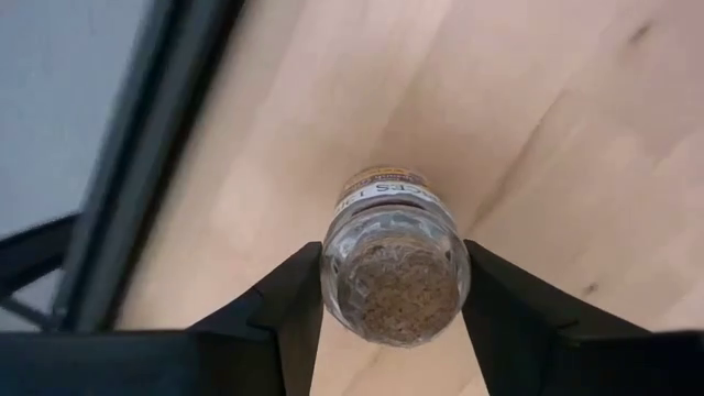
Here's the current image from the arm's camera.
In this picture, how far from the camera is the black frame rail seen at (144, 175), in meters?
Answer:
0.124
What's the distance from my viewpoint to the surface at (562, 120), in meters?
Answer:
0.119
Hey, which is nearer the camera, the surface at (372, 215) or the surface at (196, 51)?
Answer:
surface at (372, 215)
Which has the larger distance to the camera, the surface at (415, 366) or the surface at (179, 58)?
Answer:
surface at (415, 366)
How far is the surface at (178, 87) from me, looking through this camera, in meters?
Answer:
0.113
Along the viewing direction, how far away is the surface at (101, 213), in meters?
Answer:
0.127
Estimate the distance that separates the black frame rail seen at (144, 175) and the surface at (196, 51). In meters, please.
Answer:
0.047
